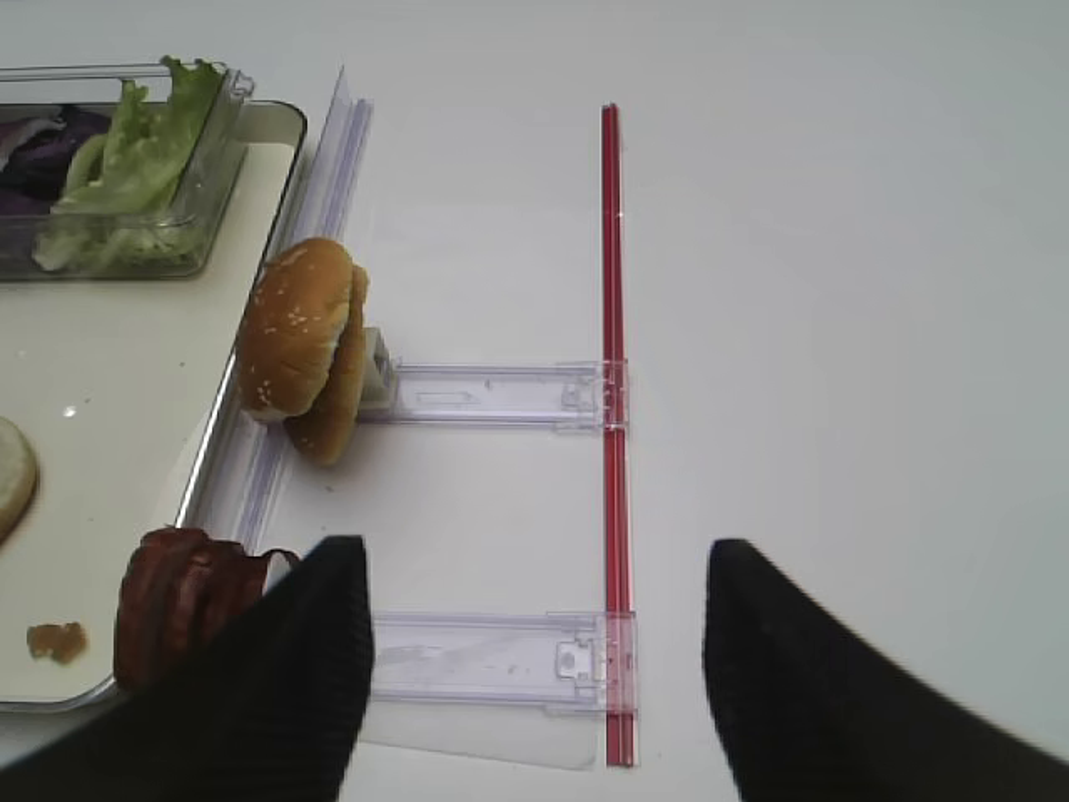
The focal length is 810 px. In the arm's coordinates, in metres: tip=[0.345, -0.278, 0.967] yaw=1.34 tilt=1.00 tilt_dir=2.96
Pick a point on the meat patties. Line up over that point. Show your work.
Meat patties: pixel (181, 605)
Spot straight below the gripper: (573, 791)
Offset right in the picture ~ -0.130 m
Offset up in the picture ~ 0.047 m
Picture right, in the arm's axes = (cos(yaw), sin(yaw)) = (cos(1.34), sin(1.34)) = (0.229, 0.973)
Picture up, in the arm's axes = (-sin(yaw), cos(yaw)) = (-0.973, 0.229)
Move = offset right * picture right + offset up * picture up = -0.130 * (0.229, 0.973) + 0.047 * (-0.973, 0.229) = (-0.076, -0.116) m
Target = tip + move = (0.345, -0.278) + (-0.076, -0.116) = (0.269, -0.394) m
Distance to move = sqrt((-0.076)**2 + (-0.116)**2) = 0.139 m
Lined up already (within 0.02 m)? 0.139 >= 0.02, so no
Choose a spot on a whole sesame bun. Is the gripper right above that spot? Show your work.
Whole sesame bun: pixel (304, 350)
Spot straight below the gripper: (573, 791)
Offset right in the picture ~ -0.100 m
Offset up in the picture ~ 0.143 m
Picture right, in the arm's axes = (cos(yaw), sin(yaw)) = (cos(1.34), sin(1.34)) = (0.229, 0.973)
Picture up, in the arm's axes = (-sin(yaw), cos(yaw)) = (-0.973, 0.229)
Move = offset right * picture right + offset up * picture up = -0.100 * (0.229, 0.973) + 0.143 * (-0.973, 0.229) = (-0.162, -0.065) m
Target = tip + move = (0.345, -0.278) + (-0.162, -0.065) = (0.183, -0.343) m
Distance to move = sqrt((-0.162)**2 + (-0.065)**2) = 0.175 m
Lined up (within 0.02 m)? 0.175 >= 0.02, so no
